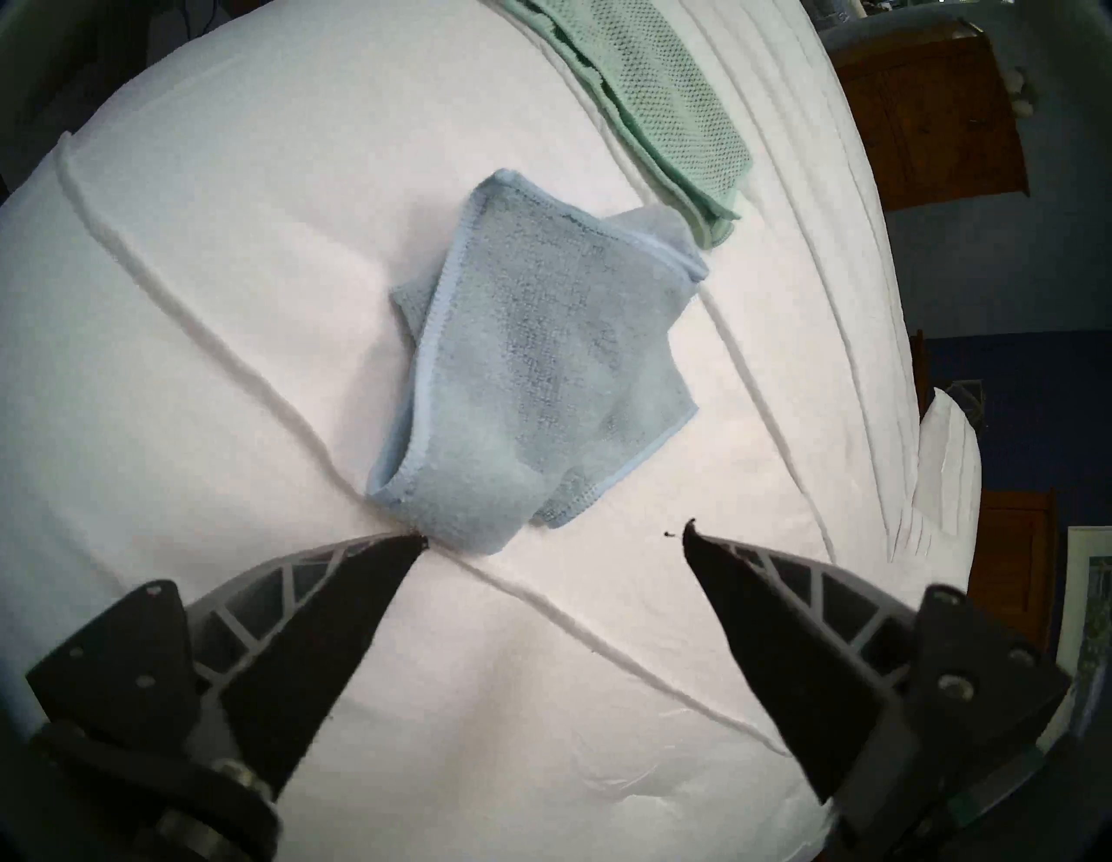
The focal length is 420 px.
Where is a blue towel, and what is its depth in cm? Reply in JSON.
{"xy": [546, 384], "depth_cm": 16.1}
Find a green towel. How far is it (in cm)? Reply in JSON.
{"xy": [619, 46], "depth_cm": 22.9}
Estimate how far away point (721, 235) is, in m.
0.27
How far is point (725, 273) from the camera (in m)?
0.29
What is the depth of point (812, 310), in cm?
41.8
